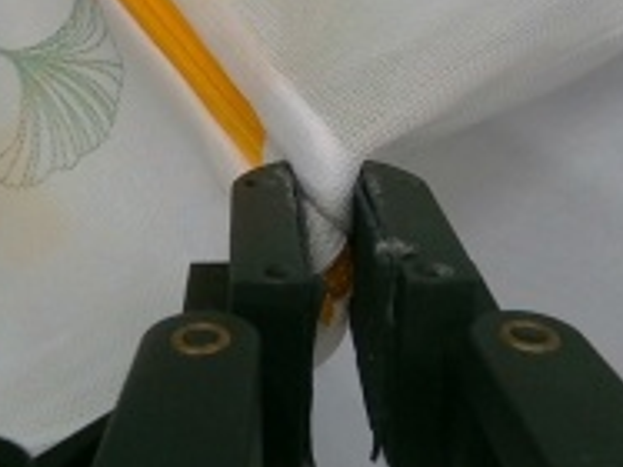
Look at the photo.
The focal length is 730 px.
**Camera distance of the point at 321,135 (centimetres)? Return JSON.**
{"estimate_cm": 10.9}

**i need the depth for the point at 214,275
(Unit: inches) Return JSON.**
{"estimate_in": 3.6}

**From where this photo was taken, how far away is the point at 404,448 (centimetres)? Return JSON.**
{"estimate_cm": 8.0}

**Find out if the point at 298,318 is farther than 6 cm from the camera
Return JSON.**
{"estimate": true}

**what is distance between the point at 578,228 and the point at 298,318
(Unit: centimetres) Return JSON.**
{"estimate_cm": 10.5}

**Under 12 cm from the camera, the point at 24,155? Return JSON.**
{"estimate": false}

